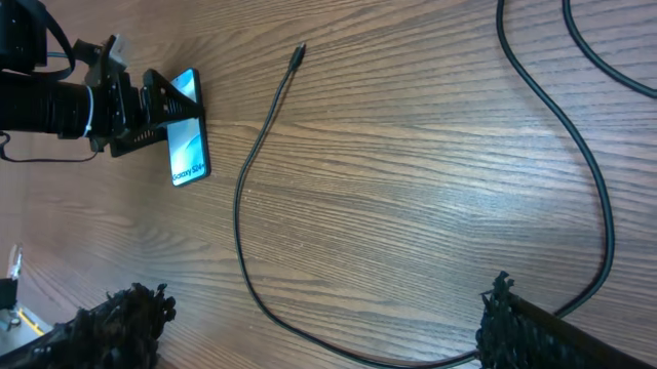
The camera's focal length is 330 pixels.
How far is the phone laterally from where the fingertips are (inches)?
7.7 to the left

